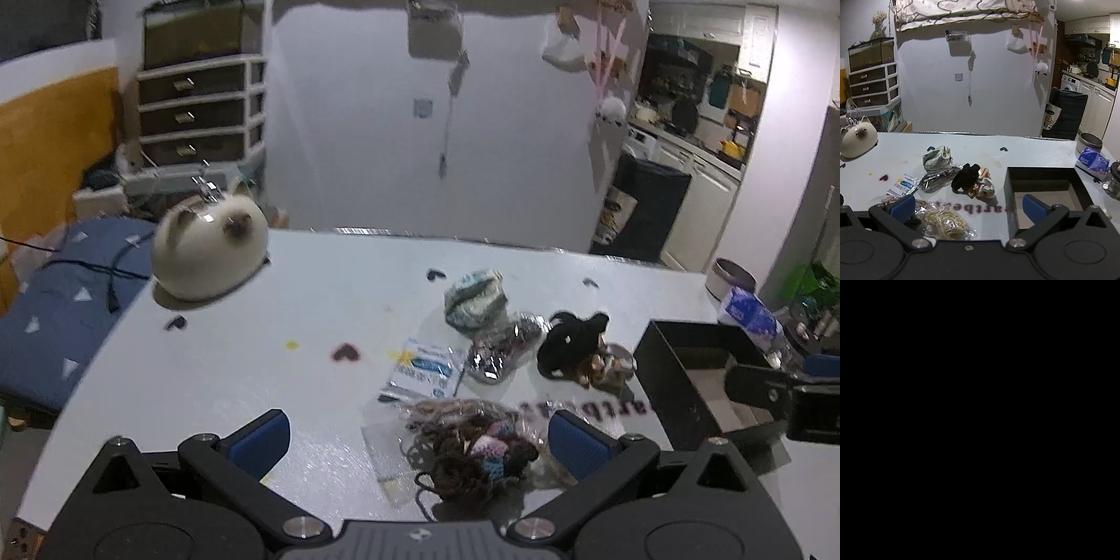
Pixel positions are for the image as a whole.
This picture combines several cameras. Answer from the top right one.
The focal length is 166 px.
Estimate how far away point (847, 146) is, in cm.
49.1
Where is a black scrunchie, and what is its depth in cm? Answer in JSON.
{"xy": [966, 177], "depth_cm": 41.0}
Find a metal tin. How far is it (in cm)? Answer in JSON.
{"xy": [1089, 142], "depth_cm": 51.6}
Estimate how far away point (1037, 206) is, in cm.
9.9
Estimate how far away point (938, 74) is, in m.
1.090
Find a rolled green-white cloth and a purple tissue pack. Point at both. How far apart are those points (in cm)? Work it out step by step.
Rolled green-white cloth: at (936, 157), depth ≈ 46.8 cm
Purple tissue pack: at (1092, 163), depth ≈ 44.8 cm
Offset across the image ≈ 51.0 cm
Depth offset = 46.8 - 44.8 = 2.0 cm
Straight-line distance = sqrt(offset across the image^2 + depth offset^2) = sqrt(51.0^2 + 2.0^2) = 51.0 cm
